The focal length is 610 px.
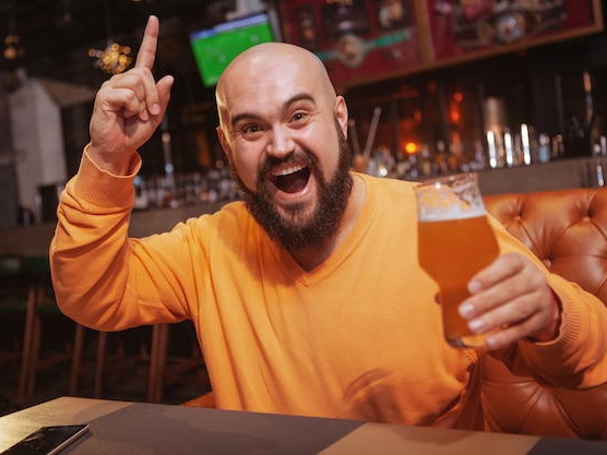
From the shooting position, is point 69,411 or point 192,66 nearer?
point 69,411

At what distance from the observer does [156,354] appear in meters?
3.64

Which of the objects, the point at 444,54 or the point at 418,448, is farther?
the point at 444,54

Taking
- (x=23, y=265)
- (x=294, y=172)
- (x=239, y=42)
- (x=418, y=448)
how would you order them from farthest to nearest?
(x=239, y=42)
(x=23, y=265)
(x=294, y=172)
(x=418, y=448)

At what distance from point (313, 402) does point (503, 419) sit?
0.64 meters

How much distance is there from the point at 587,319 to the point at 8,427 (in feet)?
3.20

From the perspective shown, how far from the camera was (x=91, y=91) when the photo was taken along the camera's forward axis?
8115 millimetres

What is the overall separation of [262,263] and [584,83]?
15.1 ft

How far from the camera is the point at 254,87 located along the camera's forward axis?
4.30 feet

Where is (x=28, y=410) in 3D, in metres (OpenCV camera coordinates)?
(-0.51, 0.34, 1.12)

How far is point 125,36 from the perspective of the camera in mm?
6972

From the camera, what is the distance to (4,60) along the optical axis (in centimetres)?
767

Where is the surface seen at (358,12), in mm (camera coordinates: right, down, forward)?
(443, -1730, 4935)

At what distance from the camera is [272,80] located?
51.7 inches

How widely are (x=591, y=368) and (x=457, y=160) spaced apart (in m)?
3.60

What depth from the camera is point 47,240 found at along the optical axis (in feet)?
16.3

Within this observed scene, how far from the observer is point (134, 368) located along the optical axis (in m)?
4.81

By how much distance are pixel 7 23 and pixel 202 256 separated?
6.38m

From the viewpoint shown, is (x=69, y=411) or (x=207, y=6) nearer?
(x=69, y=411)

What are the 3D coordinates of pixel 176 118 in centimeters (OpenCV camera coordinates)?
(-155, -133, 745)

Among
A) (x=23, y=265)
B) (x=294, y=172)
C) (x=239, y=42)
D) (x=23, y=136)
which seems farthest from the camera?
(x=23, y=136)

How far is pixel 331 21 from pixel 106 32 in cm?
316

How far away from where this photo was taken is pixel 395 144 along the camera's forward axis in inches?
235
